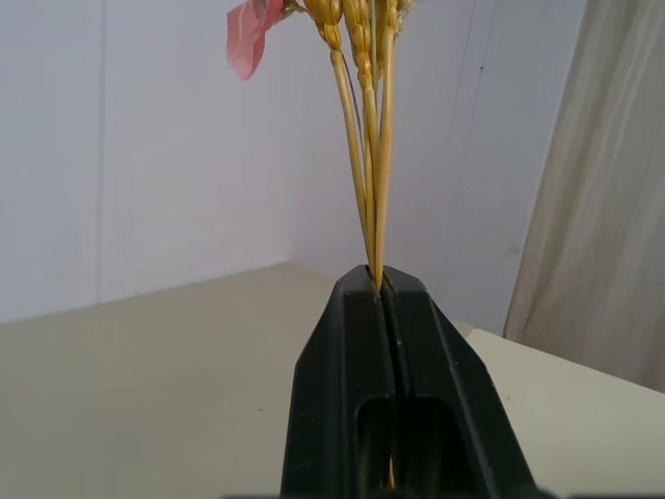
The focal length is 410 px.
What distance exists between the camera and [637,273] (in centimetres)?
110.2

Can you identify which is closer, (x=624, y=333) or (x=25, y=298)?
(x=25, y=298)

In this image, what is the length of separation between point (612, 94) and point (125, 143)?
121.5 cm

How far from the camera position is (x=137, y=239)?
53.7cm

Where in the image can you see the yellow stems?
(369, 156)

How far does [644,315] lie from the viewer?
1097 millimetres

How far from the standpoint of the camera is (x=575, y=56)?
116.6 centimetres

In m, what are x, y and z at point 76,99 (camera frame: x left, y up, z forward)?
(0.276, 0.164, 0.436)

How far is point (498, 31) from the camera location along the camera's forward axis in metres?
1.057

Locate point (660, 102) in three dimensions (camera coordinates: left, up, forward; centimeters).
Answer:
(-83.2, 37.9, 102.7)

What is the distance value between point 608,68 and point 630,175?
0.299 metres

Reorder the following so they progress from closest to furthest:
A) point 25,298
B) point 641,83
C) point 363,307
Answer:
point 363,307 < point 25,298 < point 641,83

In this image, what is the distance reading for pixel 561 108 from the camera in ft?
3.945

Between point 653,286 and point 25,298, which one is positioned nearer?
point 25,298

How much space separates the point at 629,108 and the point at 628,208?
0.869 ft

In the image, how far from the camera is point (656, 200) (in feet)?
3.466

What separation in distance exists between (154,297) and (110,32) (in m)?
0.339

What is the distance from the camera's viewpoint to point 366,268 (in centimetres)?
8.9
